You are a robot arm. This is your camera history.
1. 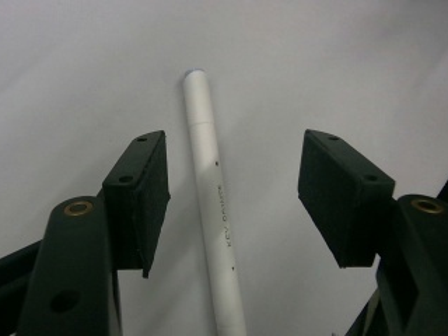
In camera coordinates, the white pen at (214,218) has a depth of 14.3 cm.
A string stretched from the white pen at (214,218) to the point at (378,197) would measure 8.1 cm.
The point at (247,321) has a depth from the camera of 14.7 cm.
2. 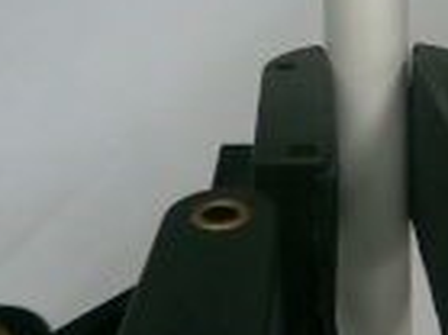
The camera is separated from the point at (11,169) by 24.7 cm.
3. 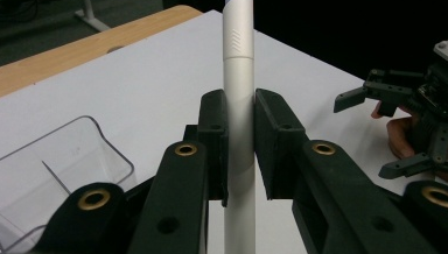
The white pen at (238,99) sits 9.6 cm from the camera.
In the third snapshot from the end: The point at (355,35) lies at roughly 18.8 cm from the camera.
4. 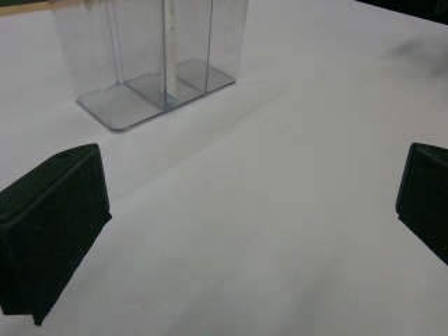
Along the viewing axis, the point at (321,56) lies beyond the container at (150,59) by 15.4 cm.
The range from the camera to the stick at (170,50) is 20.3 cm.
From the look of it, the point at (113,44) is 17.4 cm from the camera.
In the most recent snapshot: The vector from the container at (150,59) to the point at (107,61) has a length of 2.9 cm.
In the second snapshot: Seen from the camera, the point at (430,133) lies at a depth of 8.5 cm.
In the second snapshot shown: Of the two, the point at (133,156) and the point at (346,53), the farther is the point at (133,156).
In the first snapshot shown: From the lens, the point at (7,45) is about 14.6 cm away.
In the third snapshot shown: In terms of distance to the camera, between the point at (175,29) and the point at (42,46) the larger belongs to the point at (42,46).
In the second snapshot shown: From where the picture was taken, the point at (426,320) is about 21.9 cm away.
